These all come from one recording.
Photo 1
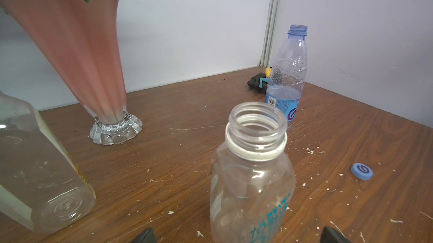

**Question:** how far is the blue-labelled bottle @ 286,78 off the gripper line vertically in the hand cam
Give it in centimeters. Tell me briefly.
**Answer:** Target offset 4.3 cm up.

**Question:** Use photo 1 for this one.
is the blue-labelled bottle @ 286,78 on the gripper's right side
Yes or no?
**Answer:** Yes.

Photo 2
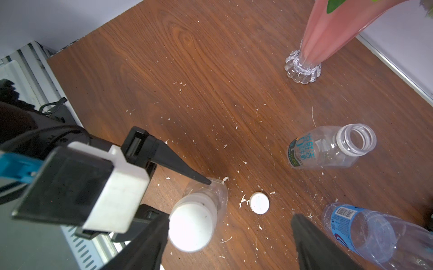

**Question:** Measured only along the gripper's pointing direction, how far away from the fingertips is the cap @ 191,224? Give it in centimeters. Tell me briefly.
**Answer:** I'd say 2.2 cm.

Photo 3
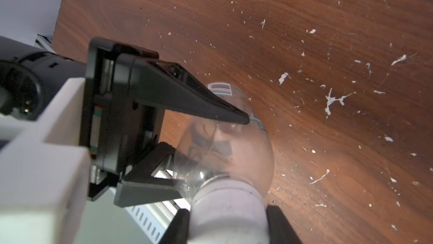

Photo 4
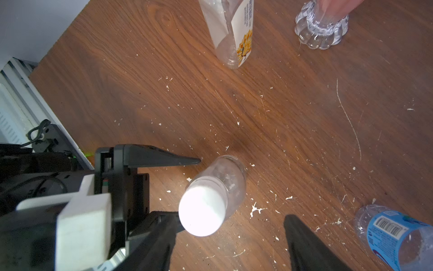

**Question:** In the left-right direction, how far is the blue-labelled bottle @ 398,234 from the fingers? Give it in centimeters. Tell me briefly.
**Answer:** Close to 21.5 cm to the right.

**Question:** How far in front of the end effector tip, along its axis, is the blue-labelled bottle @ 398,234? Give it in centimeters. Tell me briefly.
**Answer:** Looks like 5.6 cm.

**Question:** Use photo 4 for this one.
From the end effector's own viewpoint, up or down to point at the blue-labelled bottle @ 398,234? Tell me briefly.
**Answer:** Down, in the image.

